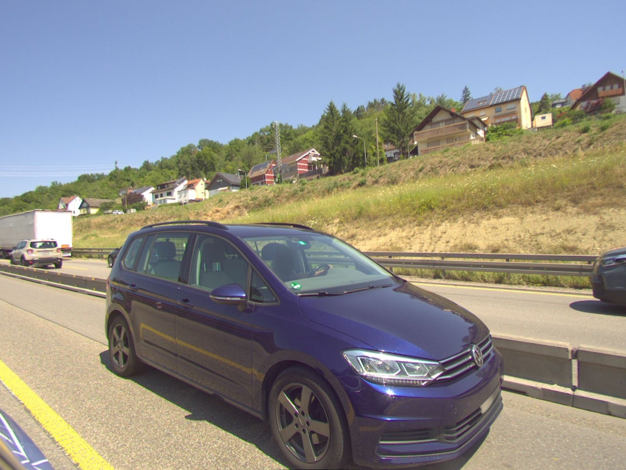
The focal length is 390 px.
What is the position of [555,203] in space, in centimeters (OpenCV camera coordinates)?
(1026, -131, 1640)

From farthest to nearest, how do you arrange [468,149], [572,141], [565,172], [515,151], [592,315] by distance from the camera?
[468,149], [515,151], [572,141], [565,172], [592,315]

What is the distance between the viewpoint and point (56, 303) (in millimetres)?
9725

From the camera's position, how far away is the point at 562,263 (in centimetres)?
1177

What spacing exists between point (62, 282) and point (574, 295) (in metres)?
14.9

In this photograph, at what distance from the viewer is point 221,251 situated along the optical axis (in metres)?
4.90

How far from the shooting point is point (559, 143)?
32178mm

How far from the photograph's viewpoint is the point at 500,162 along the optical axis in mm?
34745

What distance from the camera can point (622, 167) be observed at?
16003 millimetres

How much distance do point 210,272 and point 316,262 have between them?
2156 millimetres

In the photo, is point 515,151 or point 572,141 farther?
point 515,151

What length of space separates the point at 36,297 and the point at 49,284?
2999 millimetres

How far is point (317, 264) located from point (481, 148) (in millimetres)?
38803

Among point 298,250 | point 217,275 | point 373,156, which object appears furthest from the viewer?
point 373,156

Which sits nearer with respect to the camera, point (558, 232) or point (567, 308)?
point (567, 308)

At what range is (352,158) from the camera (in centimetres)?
6807

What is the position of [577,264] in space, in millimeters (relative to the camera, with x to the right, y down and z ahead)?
(6822, 740, 9974)

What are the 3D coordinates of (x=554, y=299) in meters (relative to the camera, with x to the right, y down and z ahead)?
(5.46, 1.41, 8.74)

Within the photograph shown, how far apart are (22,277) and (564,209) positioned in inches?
889

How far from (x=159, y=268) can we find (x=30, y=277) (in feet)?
47.4

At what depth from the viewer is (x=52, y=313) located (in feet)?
27.3

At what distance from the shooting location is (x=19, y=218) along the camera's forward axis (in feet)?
110

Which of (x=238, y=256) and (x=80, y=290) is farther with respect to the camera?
(x=80, y=290)
